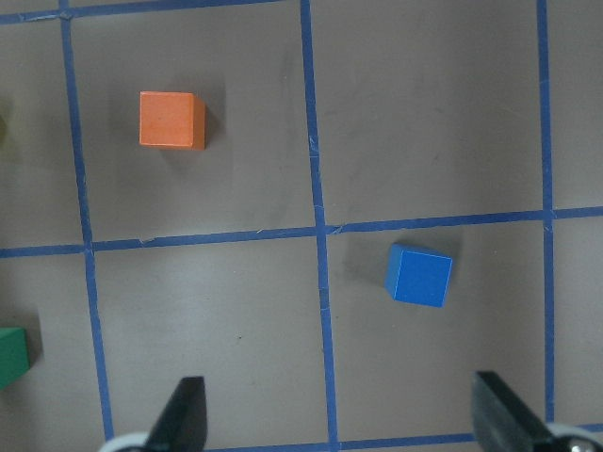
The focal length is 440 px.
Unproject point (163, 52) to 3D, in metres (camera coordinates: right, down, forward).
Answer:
(-0.141, -0.176, 0.442)

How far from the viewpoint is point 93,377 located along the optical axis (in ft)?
1.557

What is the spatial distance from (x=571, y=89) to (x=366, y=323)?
12.51 inches

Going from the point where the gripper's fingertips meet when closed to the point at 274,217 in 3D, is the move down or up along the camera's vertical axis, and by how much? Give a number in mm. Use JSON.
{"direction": "up", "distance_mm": 66}

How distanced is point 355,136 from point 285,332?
0.720 ft

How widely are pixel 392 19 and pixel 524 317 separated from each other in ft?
1.110

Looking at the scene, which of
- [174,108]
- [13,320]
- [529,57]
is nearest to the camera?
[174,108]

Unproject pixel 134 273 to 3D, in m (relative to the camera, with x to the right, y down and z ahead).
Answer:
(-0.179, 0.050, 0.464)

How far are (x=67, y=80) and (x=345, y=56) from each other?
0.932 feet

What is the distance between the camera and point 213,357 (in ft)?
1.547

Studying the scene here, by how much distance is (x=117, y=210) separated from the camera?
0.458m

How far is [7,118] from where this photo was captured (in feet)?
1.476

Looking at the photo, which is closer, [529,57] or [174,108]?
[174,108]

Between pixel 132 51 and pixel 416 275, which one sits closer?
pixel 416 275

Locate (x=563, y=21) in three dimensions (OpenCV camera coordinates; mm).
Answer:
(260, -205, 435)

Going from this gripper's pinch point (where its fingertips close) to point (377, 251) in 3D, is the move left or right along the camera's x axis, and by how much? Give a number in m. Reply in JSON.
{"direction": "right", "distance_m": 0.066}

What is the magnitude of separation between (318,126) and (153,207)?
19.2 centimetres

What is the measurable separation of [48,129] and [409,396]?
18.64 inches

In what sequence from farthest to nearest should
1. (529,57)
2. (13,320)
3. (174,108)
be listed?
(13,320), (529,57), (174,108)

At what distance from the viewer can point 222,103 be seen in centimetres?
44.6

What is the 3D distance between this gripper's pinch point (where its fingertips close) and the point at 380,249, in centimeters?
30.9

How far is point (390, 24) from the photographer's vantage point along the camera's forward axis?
437 millimetres

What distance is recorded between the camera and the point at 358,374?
472 mm

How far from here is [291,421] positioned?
0.478m

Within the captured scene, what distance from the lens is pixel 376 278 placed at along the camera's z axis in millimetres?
462

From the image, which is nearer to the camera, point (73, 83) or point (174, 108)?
point (174, 108)

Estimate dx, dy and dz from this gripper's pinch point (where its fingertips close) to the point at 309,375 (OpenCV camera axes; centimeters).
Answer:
(-0.5, 10.3, 31.3)
